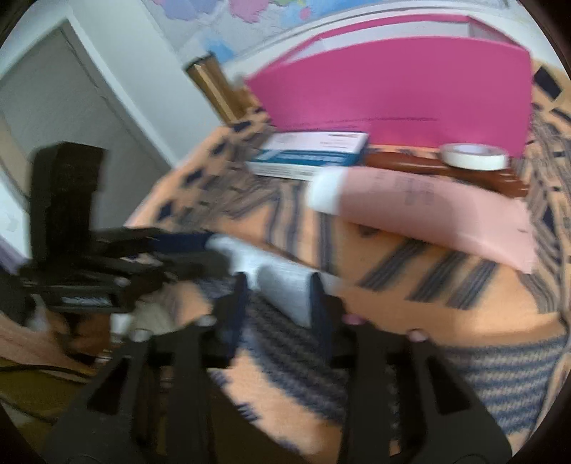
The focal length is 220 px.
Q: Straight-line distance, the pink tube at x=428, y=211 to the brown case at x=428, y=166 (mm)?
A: 63 millimeters
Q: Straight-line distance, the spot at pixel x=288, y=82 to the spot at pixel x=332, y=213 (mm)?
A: 149 millimeters
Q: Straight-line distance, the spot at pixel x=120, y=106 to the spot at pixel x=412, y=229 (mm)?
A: 1595 millimeters
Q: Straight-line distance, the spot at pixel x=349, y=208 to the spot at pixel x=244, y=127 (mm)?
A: 372 millimeters
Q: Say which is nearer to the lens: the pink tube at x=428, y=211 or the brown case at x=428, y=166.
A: the pink tube
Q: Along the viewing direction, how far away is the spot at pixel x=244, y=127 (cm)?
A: 43.6 centimeters
